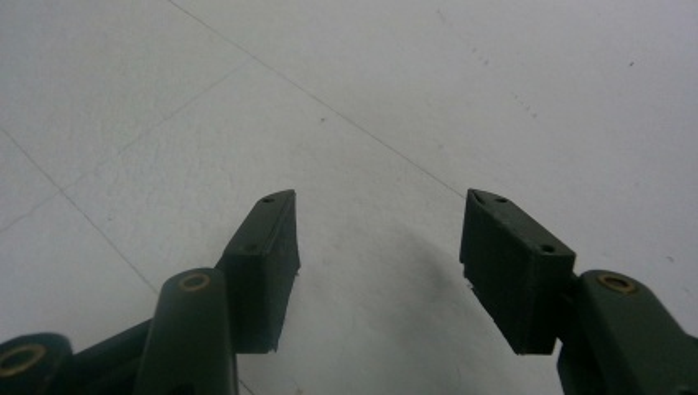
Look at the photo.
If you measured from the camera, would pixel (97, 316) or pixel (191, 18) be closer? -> Pixel (97, 316), by the look of it.
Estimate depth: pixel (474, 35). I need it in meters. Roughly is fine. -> I'd estimate 0.18 meters.
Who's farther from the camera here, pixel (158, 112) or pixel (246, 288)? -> Pixel (158, 112) is further away.
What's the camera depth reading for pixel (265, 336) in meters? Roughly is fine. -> 0.07 meters.
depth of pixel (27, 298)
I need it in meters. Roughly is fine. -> About 0.11 meters from the camera.
